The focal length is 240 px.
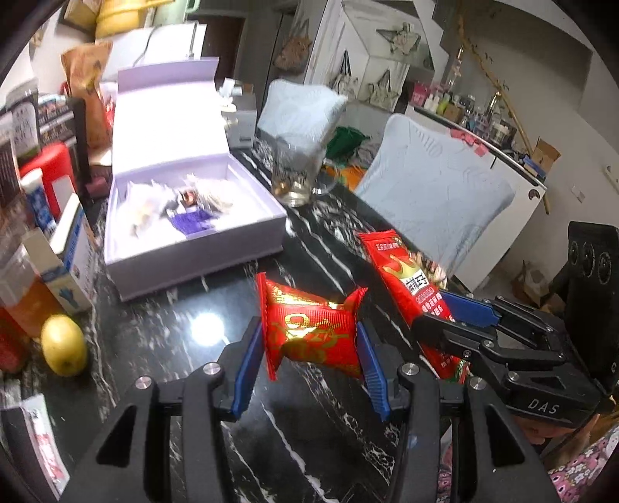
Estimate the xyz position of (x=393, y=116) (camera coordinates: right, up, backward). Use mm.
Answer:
(267, 456, -612)

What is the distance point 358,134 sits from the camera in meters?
1.979

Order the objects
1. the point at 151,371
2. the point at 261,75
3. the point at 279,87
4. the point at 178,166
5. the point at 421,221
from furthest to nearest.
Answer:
the point at 261,75 > the point at 279,87 > the point at 421,221 > the point at 178,166 > the point at 151,371

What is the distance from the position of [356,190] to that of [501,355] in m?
0.718

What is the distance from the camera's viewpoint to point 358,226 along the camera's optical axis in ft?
1.361

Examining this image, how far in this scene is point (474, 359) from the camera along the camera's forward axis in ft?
0.322

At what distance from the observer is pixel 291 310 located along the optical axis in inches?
4.19

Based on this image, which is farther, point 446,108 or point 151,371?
point 446,108

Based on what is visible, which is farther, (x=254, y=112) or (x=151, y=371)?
(x=254, y=112)

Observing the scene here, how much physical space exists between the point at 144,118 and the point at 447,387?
532mm

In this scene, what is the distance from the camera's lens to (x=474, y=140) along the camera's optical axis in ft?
3.558

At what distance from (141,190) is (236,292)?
0.211m

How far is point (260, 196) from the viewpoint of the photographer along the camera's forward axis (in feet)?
1.088

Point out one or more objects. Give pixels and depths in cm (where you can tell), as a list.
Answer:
- black marble table [162,348]: 18.8 cm
- open lilac box [193,255]: 23.8 cm
- glass mug [298,174]
- small red pillow packet [311,334]: 10.1 cm

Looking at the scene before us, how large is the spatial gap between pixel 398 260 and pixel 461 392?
0.106m

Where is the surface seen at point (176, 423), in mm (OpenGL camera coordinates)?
(-112, -137, -143)

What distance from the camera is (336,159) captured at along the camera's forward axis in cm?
214.5

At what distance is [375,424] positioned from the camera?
18.1 cm
